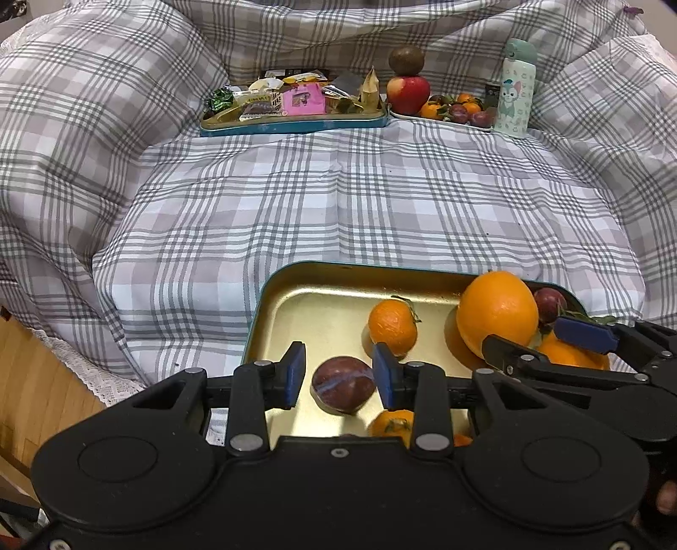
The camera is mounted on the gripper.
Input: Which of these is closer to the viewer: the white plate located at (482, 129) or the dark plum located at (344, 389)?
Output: The dark plum.
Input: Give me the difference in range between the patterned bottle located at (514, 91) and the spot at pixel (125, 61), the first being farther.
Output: Approximately 12.3 centimeters.
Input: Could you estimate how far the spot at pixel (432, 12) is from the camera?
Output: Approximately 38.9 centimeters.
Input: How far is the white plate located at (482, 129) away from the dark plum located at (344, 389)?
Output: Approximately 47.6 centimeters.
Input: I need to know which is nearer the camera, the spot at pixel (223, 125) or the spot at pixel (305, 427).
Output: The spot at pixel (305, 427).
